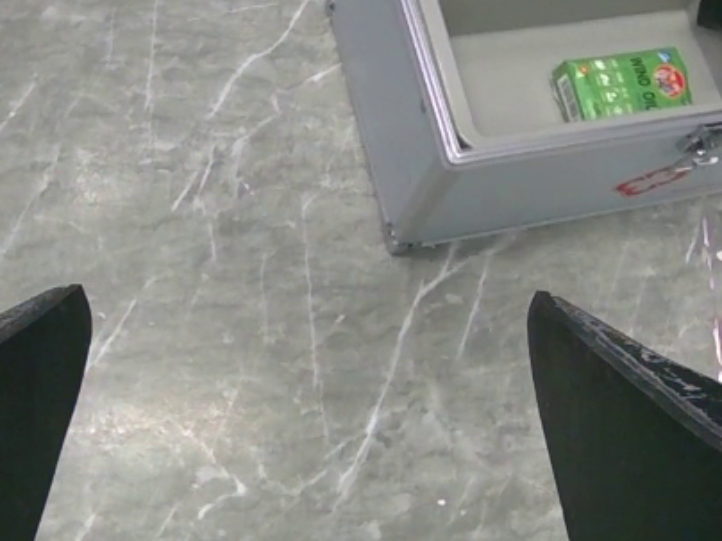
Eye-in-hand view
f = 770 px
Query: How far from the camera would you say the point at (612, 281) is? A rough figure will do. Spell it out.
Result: sixteen inches
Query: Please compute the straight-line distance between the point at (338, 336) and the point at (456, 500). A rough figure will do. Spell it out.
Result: four inches
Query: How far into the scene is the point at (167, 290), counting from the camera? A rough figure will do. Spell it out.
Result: fifteen inches
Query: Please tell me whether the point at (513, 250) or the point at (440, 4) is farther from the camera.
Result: the point at (513, 250)
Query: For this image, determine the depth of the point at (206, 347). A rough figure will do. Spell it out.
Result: fifteen inches
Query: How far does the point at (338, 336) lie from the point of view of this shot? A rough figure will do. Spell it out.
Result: fifteen inches
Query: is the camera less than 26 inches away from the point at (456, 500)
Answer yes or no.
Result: yes
